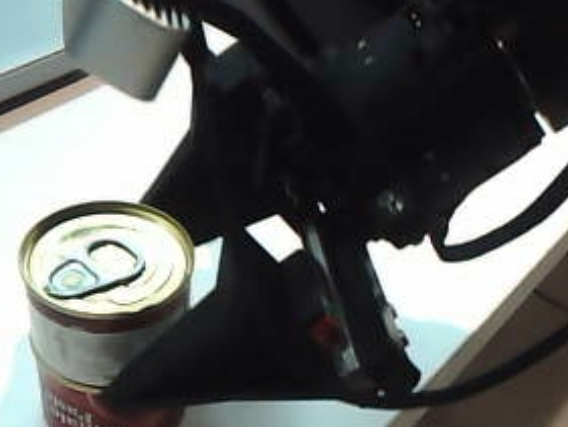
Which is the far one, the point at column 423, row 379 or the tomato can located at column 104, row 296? The point at column 423, row 379
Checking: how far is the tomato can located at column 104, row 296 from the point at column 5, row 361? About 8.7 cm
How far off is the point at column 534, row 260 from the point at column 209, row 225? About 17.3 cm
